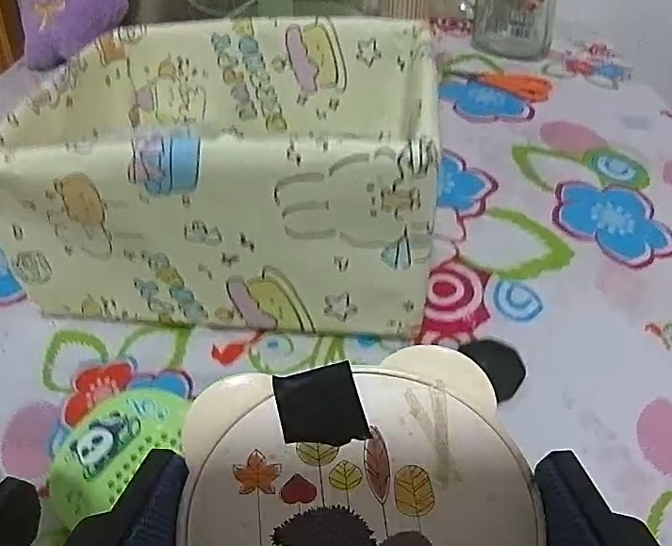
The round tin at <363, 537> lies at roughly 10.2 cm from the camera.
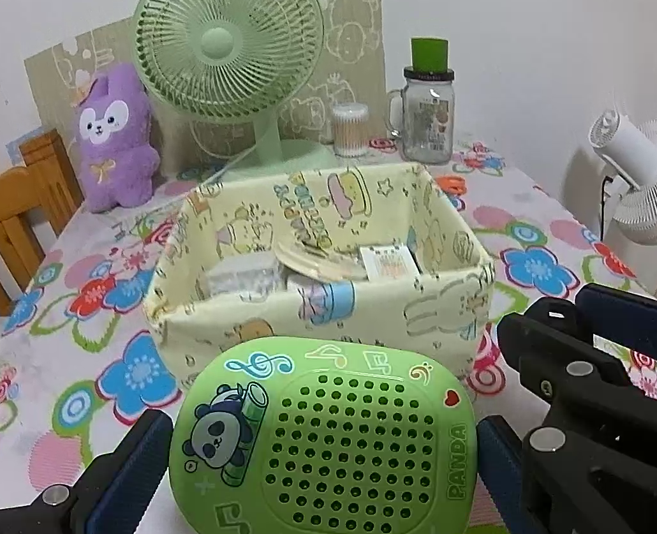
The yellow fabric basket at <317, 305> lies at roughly 19.6 cm from the camera.
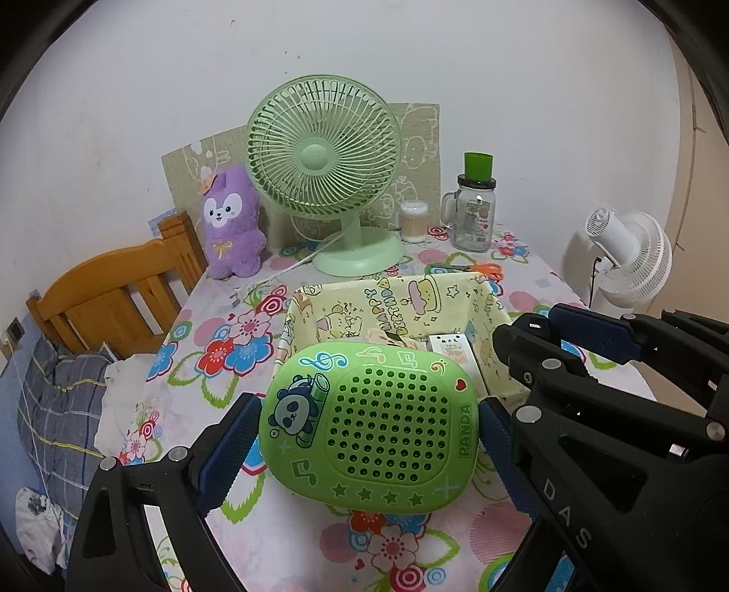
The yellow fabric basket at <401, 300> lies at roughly 28.8 cm from the camera.
